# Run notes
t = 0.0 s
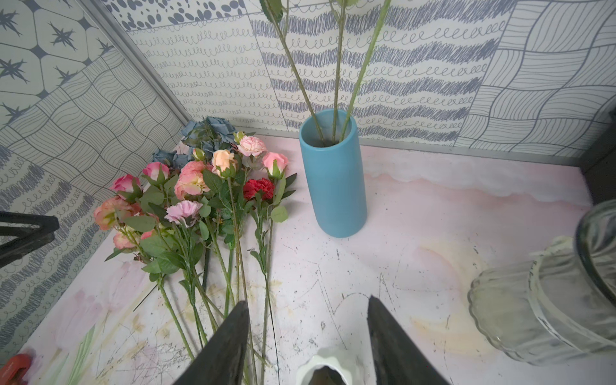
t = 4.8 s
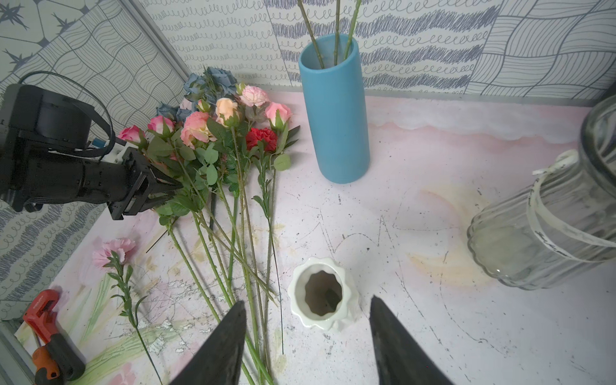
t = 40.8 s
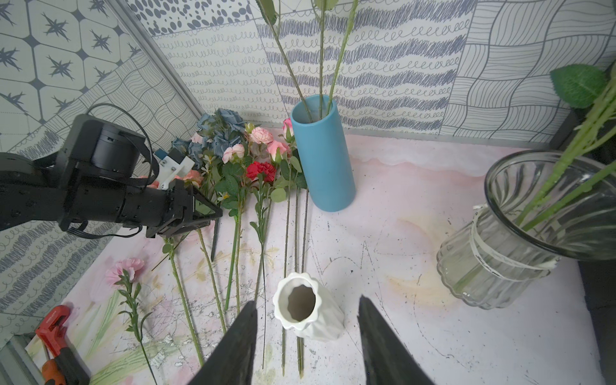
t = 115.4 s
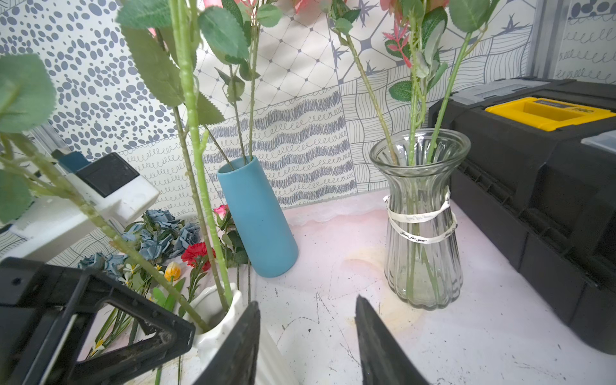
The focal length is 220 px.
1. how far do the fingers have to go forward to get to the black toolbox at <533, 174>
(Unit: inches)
6
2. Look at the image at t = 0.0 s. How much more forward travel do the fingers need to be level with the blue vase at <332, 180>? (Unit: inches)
7
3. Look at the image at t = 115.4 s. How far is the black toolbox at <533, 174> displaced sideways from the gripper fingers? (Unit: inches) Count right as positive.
+10
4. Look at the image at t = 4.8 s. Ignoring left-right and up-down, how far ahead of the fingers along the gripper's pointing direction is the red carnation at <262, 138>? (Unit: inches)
15
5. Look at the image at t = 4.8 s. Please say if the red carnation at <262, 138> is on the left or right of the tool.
left
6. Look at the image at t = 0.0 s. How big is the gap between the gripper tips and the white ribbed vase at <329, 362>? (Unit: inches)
4
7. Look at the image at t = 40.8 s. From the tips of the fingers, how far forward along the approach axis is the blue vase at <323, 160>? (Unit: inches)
11
